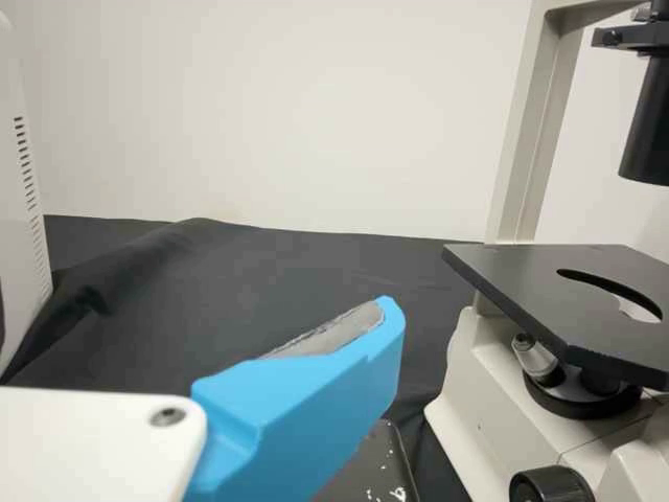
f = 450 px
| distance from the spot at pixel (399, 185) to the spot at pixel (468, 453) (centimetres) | 81 |
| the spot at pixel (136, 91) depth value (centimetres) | 106 |
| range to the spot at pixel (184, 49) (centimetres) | 102 |
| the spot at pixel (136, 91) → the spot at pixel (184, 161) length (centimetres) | 18 |
